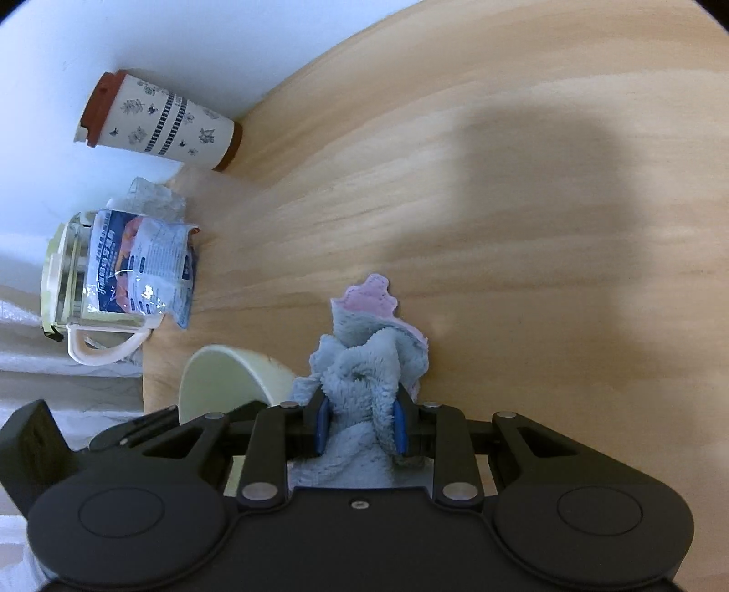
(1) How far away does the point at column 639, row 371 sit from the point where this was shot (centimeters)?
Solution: Approx. 9.6 cm.
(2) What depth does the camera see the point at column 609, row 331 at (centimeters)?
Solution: Approx. 10.6 cm.
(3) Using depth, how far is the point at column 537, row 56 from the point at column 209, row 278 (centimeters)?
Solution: Approx. 33.7 cm.
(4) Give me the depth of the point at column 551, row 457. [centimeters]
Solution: Approx. 6.2 cm.
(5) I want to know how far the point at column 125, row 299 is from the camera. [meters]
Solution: Approx. 0.312 m.
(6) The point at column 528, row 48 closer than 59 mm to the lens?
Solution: No.
